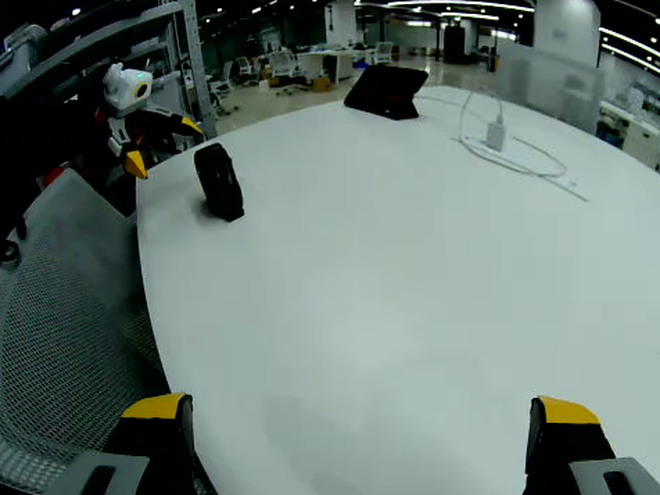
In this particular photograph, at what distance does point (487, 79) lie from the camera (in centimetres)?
373.9

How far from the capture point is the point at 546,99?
81.6 centimetres

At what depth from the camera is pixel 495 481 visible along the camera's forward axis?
0.12 m

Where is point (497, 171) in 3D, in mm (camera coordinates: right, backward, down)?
(267, -408, -127)

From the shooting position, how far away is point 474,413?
16.1 cm

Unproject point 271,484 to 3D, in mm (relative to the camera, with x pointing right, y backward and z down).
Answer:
(-43, -141, 151)

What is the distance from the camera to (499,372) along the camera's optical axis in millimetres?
180

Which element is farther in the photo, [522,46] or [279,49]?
[279,49]

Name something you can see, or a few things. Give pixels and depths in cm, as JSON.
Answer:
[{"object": "tape", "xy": [219, 179], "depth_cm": 34.8}]

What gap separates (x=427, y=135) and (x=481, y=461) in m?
0.55

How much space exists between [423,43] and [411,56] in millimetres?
399

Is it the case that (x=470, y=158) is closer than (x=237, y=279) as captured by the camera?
No

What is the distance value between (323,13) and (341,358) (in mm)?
6363

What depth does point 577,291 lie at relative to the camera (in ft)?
0.71

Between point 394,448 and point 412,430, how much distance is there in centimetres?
1.7

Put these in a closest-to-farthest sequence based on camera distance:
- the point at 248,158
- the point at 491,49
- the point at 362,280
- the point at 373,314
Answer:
the point at 373,314 < the point at 362,280 < the point at 248,158 < the point at 491,49

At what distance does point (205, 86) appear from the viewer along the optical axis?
981 mm

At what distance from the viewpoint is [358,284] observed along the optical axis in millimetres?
264
